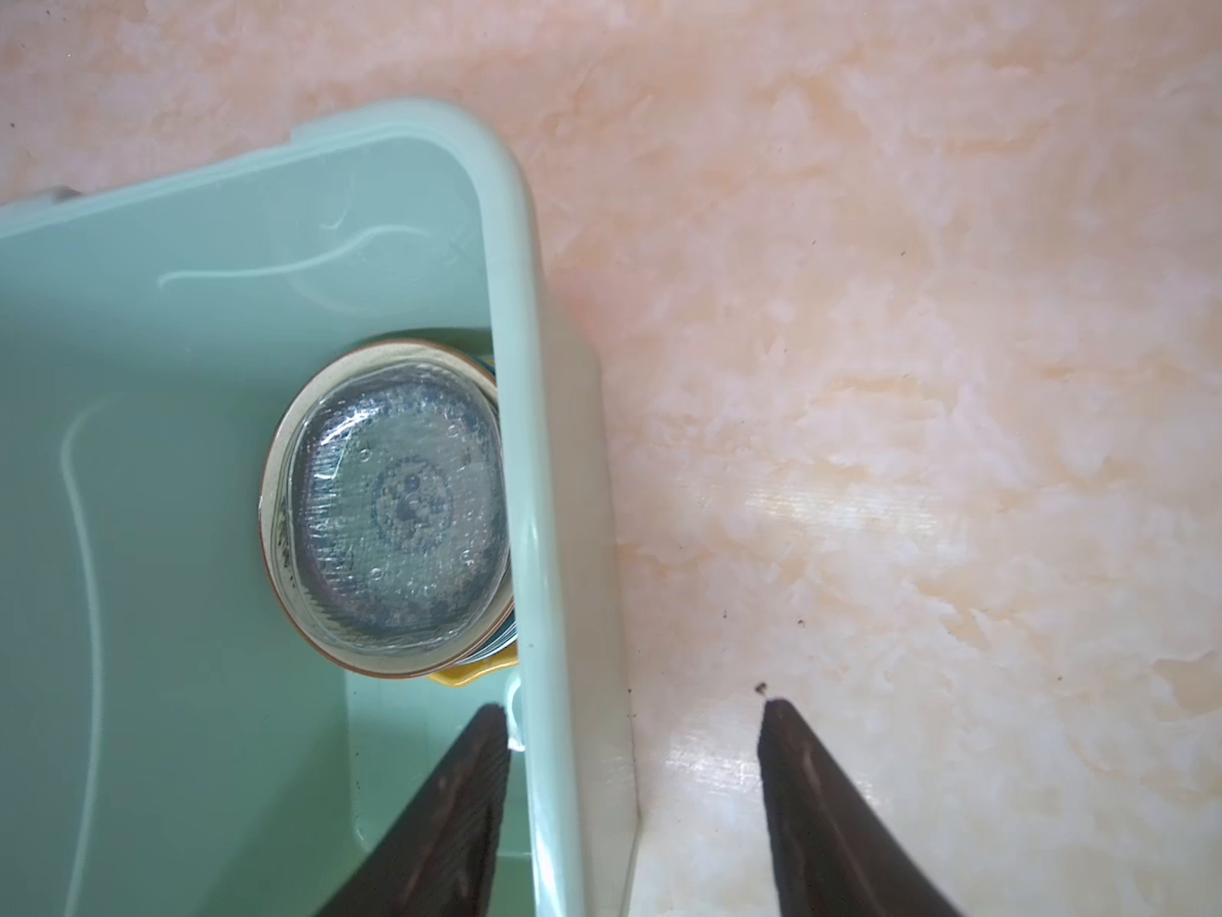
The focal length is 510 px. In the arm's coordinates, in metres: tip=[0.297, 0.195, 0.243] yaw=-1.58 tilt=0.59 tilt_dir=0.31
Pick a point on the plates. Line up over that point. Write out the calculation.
Plates: pixel (400, 509)
Where the gripper would land: (702, 558)
Gap right in the image ≈ -0.179 m
Gap up in the image ≈ 0.030 m
Image right, in the arm's axes = (cos(yaw), sin(yaw)) = (cos(-1.58), sin(-1.58)) = (-0.009, -1.000)
Image up, in the arm's axes = (-sin(yaw), cos(yaw)) = (1.000, -0.009)
Move = gap right · image right + gap up · image up = -0.179 · (-0.009, -1.000) + 0.030 · (1.000, -0.009) = (0.032, 0.179) m
Goal = tip + move = (0.297, 0.195) + (0.032, 0.179) = (0.329, 0.374) m
Length of the move = √(0.032² + 0.179²) = 0.182 m
Lined up before moving (within 0.02 m)? 0.182 ≥ 0.02, so no
